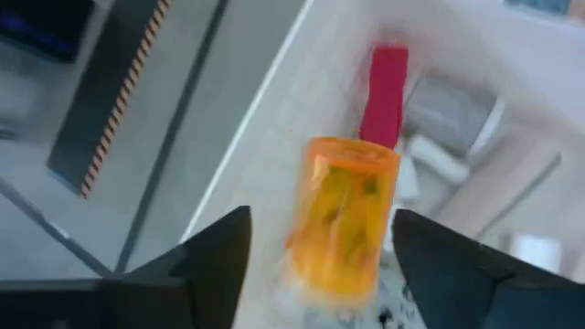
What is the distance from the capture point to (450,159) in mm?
354

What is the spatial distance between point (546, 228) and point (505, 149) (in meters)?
0.10

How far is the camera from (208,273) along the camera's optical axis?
6.7 cm

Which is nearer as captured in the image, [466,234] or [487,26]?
[487,26]

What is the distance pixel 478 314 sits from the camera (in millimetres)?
64

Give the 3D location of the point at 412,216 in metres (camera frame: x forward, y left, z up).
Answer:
(0.096, -0.038, -0.015)

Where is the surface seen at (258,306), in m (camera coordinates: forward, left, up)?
(0.269, 0.033, -0.126)

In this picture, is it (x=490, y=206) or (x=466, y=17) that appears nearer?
(x=466, y=17)

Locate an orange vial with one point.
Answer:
(343,219)

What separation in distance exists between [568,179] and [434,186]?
0.457 ft

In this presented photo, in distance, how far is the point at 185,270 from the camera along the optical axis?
0.06 meters

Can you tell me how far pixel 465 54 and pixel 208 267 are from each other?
0.29 m

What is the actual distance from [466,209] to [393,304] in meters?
0.14

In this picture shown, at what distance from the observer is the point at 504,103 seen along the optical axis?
29.9cm

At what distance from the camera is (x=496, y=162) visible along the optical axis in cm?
35.2

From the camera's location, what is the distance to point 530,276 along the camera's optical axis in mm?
60

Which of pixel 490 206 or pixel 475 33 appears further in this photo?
pixel 490 206

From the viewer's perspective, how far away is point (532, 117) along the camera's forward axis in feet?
0.95
